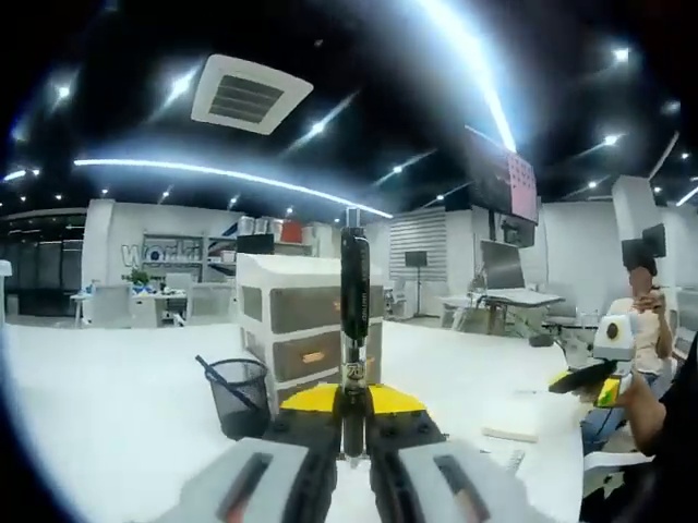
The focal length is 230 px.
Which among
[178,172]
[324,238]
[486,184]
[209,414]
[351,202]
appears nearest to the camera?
[209,414]

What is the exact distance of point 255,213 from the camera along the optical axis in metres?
5.23

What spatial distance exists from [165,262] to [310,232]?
3.69 metres

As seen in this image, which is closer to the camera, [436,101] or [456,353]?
[456,353]

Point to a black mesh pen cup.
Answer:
[238, 398]

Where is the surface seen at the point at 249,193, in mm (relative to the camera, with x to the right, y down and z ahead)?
(-2178, -1733, 4220)

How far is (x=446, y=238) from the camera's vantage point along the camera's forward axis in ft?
15.29

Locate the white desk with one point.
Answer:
(98, 392)

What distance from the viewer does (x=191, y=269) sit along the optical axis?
3.97 metres

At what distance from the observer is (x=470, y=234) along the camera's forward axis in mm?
4345

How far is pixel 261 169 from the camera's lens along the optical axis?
3308 mm

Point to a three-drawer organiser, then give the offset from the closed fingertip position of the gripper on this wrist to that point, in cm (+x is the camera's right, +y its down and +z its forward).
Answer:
(297,332), offset (-7.4, 2.5, 17.2)

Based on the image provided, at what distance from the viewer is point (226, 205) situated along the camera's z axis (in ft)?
14.93

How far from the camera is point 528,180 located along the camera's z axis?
2.864 feet

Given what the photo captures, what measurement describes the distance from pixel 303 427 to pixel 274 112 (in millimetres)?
2348

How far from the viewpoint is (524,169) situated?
0.85m

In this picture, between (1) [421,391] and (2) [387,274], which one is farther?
(2) [387,274]

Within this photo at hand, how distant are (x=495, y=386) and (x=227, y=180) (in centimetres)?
458.9

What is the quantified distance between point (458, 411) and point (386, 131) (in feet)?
9.91

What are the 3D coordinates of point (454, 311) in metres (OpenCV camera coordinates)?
(1.134, 0.390, 2.410)
